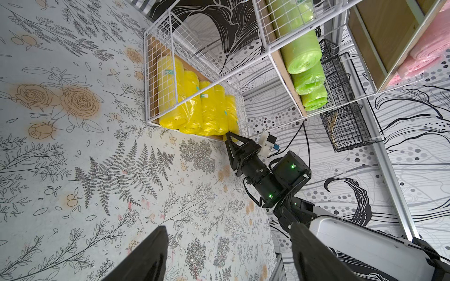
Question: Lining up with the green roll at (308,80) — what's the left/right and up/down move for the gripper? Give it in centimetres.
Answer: Right by 13.1 centimetres; up by 5.5 centimetres

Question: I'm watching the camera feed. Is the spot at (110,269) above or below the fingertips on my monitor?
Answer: Below

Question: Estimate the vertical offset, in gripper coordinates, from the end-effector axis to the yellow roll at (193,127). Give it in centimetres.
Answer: Down by 4.1 centimetres

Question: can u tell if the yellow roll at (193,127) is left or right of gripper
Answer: Left

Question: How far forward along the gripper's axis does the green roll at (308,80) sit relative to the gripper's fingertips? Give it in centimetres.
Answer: Roughly 20.9 centimetres

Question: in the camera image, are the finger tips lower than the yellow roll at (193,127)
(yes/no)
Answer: Yes

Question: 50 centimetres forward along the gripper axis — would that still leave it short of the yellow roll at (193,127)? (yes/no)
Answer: No

